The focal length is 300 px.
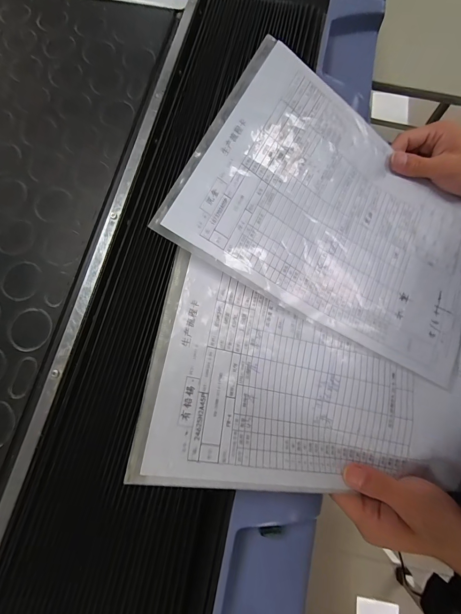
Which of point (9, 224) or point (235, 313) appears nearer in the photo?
point (235, 313)

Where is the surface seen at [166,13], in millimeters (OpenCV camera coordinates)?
(-87, -405, 384)

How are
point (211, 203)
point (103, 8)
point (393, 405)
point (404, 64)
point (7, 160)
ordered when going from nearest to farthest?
point (211, 203) → point (393, 405) → point (7, 160) → point (103, 8) → point (404, 64)

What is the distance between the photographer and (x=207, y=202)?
0.808ft

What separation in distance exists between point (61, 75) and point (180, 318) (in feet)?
1.23

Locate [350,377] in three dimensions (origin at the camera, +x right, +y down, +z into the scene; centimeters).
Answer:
(10.7, 6.1, 27.2)

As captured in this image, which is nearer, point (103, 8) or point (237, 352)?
point (237, 352)

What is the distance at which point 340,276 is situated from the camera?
28.2 centimetres

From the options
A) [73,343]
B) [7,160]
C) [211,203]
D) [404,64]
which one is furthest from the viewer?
[404,64]

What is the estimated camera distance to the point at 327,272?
280 mm

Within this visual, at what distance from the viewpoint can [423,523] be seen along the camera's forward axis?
0.25 m

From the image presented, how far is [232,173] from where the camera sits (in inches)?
10.01

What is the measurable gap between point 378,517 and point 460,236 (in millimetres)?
285

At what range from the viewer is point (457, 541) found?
25.1cm

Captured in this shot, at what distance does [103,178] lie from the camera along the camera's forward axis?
1.102 ft

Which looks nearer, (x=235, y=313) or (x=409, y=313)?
(x=235, y=313)

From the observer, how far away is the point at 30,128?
354 mm

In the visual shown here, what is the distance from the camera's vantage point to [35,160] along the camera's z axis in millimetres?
345

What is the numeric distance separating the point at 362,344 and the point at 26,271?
34.3cm

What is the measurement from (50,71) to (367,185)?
1.379ft

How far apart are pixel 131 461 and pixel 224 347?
9.9 cm

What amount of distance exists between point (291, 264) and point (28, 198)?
0.30 metres

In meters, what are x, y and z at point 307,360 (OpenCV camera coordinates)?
(0.069, 0.046, 0.272)
